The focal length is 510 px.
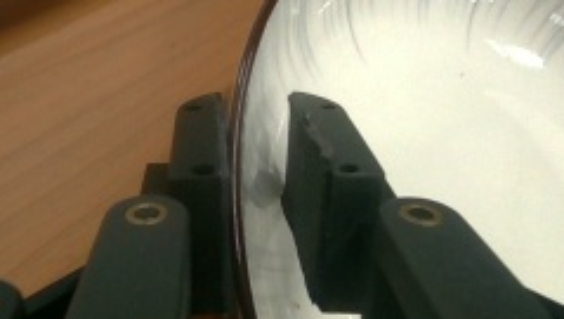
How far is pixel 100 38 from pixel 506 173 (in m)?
0.13

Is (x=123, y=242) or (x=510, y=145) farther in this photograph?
(x=510, y=145)

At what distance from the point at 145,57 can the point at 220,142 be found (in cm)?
4.7

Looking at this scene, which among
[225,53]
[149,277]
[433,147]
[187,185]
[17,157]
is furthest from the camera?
[433,147]

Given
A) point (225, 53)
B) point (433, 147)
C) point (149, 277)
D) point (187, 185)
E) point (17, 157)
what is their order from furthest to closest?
point (433, 147)
point (225, 53)
point (17, 157)
point (187, 185)
point (149, 277)

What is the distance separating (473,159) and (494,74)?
0.04 meters

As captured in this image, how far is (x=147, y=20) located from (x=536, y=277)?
13.5 centimetres

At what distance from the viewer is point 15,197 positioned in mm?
101

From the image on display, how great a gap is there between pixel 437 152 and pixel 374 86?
28 mm

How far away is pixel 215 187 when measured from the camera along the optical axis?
8.2cm

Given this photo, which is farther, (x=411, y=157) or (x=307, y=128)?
(x=411, y=157)

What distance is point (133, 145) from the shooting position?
0.12 m

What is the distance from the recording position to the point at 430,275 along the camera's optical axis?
0.07 m

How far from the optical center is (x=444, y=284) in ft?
0.21

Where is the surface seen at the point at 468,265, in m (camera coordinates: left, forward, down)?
(-0.023, 0.068, 0.013)

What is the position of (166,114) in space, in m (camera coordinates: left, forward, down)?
(0.029, 0.124, -0.011)

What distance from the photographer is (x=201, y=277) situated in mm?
84

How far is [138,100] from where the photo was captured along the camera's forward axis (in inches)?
4.81

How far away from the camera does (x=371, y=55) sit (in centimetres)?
16.0

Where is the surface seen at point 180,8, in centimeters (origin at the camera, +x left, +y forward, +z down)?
(2.8, 13.7, -4.1)

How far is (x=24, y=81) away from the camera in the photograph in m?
0.11

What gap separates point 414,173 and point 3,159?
0.11m

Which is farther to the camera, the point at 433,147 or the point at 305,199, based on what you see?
the point at 433,147
